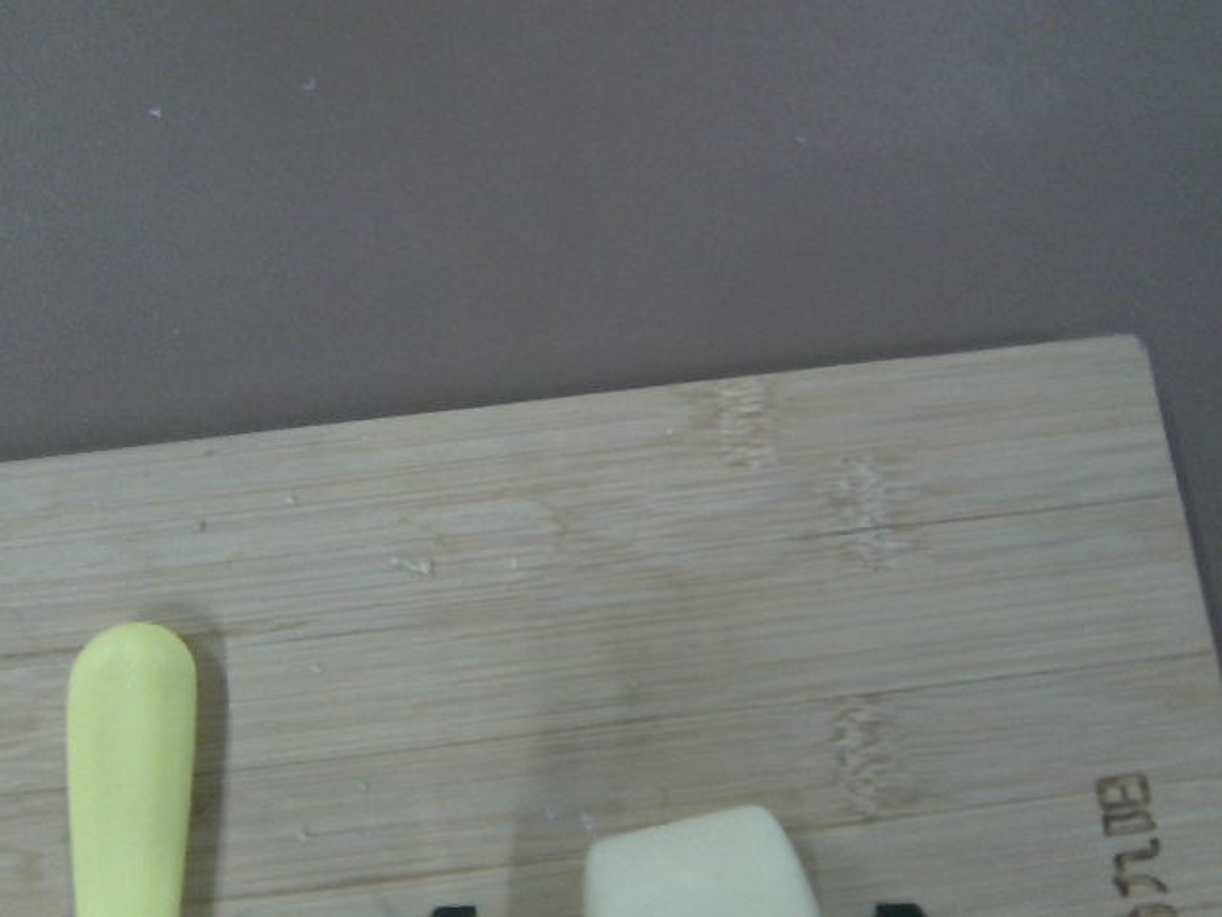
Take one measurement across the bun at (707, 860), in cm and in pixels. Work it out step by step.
Real size ≈ 3.8 cm
Edges: (585, 860), (800, 860)
Apparent size = 800 − 585 = 215 px
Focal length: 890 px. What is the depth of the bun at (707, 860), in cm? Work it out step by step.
Distance from the camera = focal length × real size ÷ apparent size = 890 × 3.8 ÷ 215 = 15.7 cm
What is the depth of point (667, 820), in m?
0.16
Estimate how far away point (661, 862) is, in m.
0.15
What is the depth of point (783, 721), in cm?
16.7
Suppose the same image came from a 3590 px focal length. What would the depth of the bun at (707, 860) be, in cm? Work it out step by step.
Distance from the camera = focal length × real size ÷ apparent size = 3590 × 3.8 ÷ 215 = 63.5 cm
